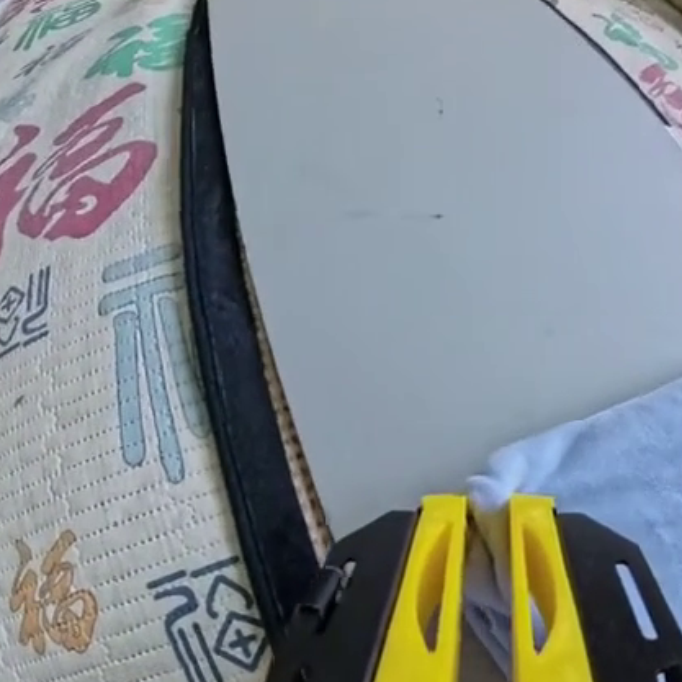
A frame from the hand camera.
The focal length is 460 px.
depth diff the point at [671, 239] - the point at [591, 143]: -7 centimeters.
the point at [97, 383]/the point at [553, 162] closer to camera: The point at [97, 383].
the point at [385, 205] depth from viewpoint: 41 centimeters.
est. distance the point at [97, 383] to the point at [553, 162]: 47 centimeters.
